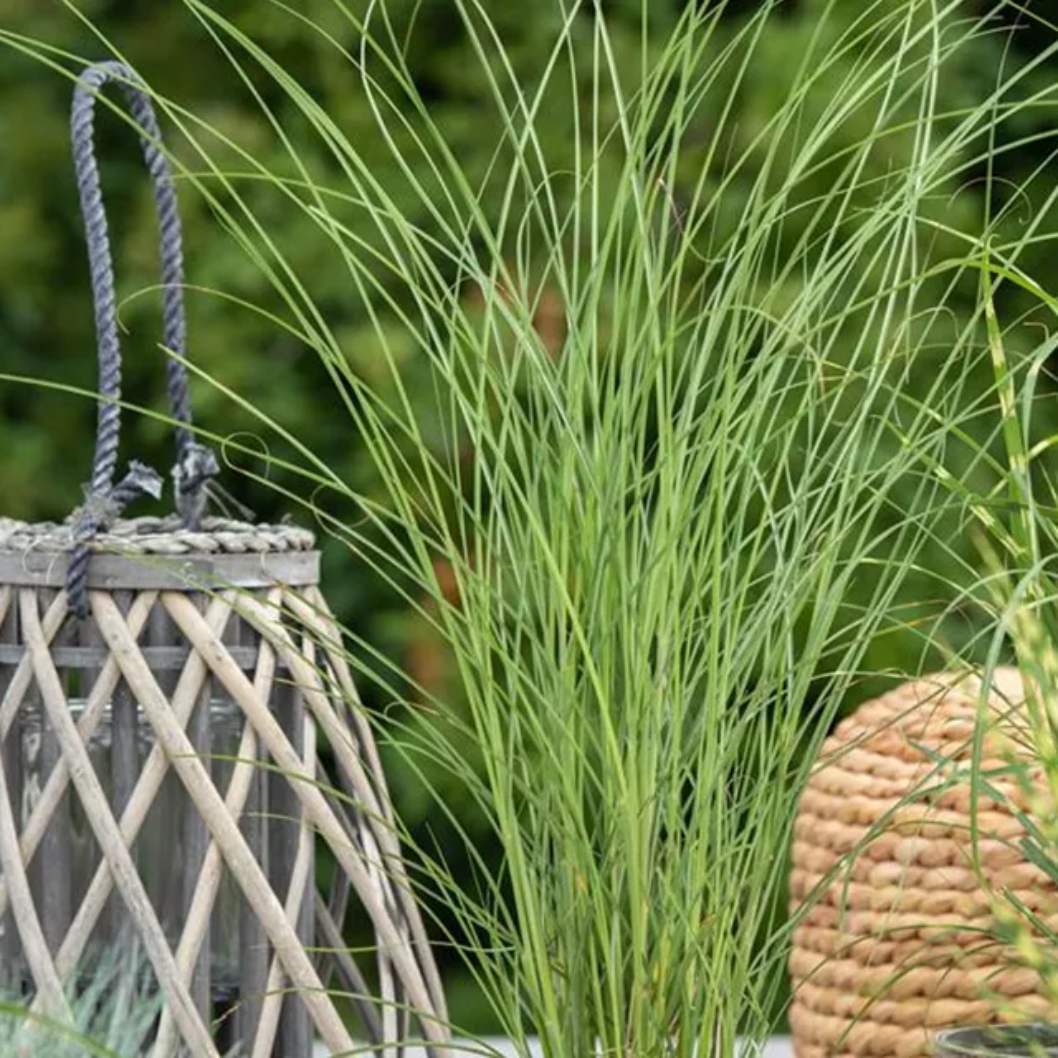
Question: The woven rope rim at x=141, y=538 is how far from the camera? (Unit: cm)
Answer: roughly 166.4 centimetres

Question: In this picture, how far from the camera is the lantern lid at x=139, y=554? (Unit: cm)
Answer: roughly 162.2 centimetres

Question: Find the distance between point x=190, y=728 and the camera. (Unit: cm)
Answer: roughly 164.9 centimetres

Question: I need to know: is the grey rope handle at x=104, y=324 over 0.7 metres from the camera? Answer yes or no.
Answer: yes

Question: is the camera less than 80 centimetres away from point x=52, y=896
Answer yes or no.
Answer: no

